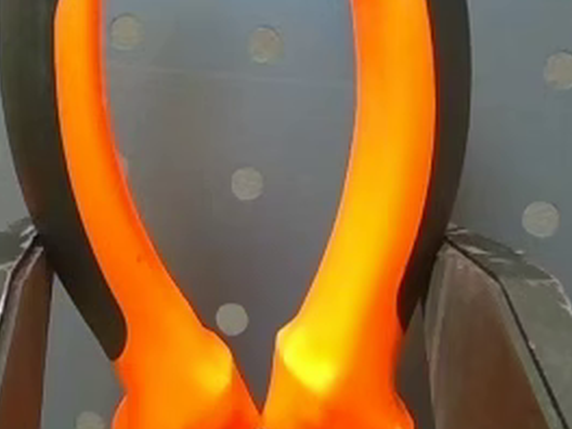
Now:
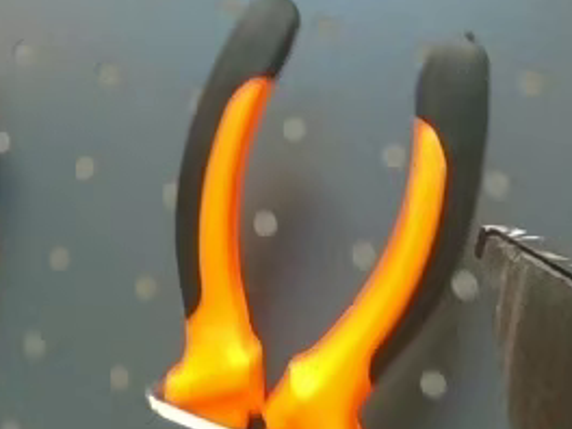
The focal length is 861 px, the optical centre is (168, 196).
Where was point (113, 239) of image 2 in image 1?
out of view
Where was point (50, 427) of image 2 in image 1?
out of view
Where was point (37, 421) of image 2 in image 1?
out of view
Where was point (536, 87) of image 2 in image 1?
out of view
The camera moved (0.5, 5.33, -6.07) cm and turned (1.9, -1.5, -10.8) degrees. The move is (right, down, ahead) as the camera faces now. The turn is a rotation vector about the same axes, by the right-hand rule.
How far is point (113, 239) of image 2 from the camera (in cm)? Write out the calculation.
In image 1: out of view, so can't triangulate
Depth ≈ 22.1 cm
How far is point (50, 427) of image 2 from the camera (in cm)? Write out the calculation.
In image 1: out of view, so can't triangulate
Depth ≈ 22.6 cm
